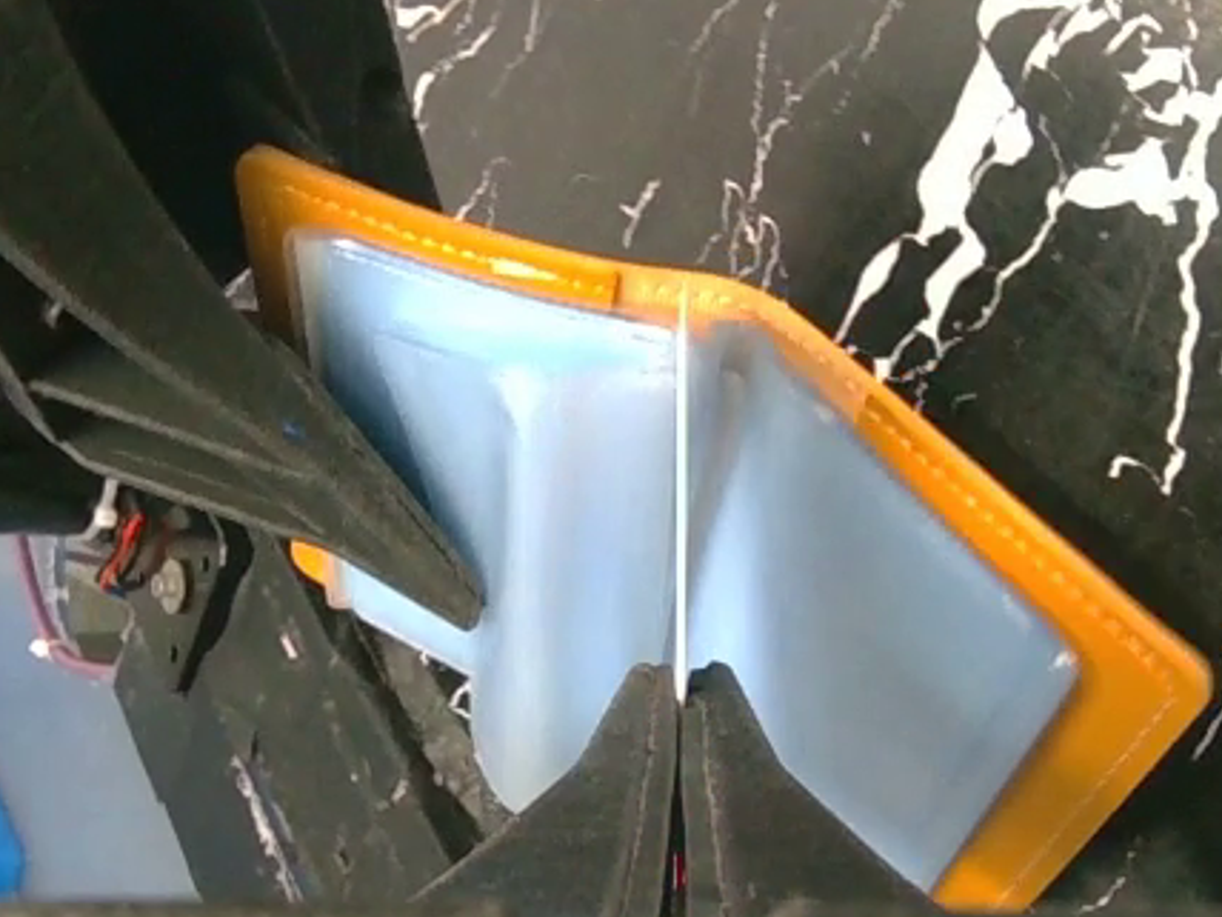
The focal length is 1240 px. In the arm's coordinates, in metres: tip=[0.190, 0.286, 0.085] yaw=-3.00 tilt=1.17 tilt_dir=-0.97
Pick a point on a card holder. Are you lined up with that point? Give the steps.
Card holder: at (975, 692)
Going straight down, the gripper lands at: (1014, 674)
Offset right in the picture ≈ 0.015 m (measured parallel to the ground, though from here the point appears left of the landing spot)
Offset up in the picture ≈ -0.001 m
Picture right, in the arm's axes = (cos(yaw), sin(yaw)) = (cos(-3.00), sin(-3.00)) = (-0.990, -0.141)
Picture up, in the arm's axes = (-sin(yaw), cos(yaw)) = (0.141, -0.990)
Move = offset right × picture right + offset up × picture up = 0.015 × (-0.990, -0.141) + (-0.001) × (0.141, -0.990) = (-0.015, -0.001) m
Target = tip + move = (0.190, 0.286) + (-0.015, -0.001) = (0.175, 0.285) m
Distance to move = √((-0.015)² + (-0.001)²) = 0.015 m
Lined up (within 0.02 m)? 0.015 < 0.02, so yes
